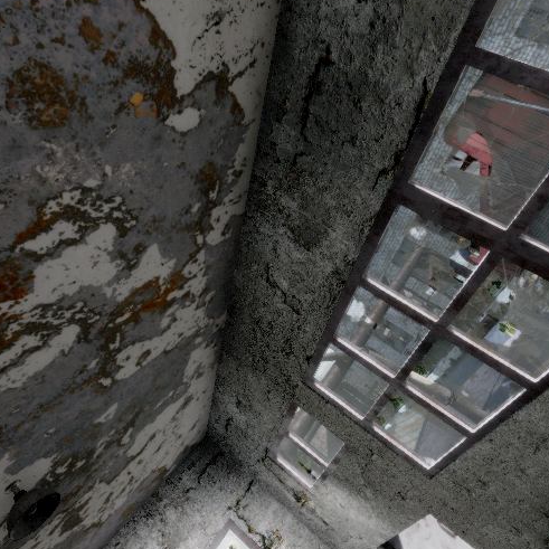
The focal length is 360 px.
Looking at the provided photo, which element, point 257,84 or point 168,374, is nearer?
point 257,84

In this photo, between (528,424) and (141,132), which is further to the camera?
(528,424)

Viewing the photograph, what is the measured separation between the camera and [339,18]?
323cm

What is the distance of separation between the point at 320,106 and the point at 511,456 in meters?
4.91

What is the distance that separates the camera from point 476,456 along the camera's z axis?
4883 millimetres

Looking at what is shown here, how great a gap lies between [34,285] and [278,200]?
2.85m

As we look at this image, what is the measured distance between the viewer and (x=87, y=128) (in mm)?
2681

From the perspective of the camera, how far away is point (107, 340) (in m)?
4.35

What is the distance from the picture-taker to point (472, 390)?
15457mm

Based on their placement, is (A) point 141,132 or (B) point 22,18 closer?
(B) point 22,18

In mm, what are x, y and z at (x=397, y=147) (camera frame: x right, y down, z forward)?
(1258, -1306, 3494)

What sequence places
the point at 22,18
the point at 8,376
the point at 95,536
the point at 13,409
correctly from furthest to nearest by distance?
the point at 95,536, the point at 13,409, the point at 8,376, the point at 22,18

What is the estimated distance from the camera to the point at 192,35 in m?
2.91

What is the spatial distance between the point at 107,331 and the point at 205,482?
7164mm

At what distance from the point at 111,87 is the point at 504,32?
25571 millimetres

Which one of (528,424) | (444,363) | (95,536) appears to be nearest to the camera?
(528,424)

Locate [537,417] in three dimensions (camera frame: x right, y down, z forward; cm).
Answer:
(303, 163, 405)

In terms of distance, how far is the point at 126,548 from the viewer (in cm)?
856

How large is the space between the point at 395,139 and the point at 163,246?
9.17ft

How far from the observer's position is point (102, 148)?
9.41 feet

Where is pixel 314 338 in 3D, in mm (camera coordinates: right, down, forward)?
(651, 985, 5694)

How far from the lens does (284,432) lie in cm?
780

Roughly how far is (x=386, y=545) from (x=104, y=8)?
986 cm
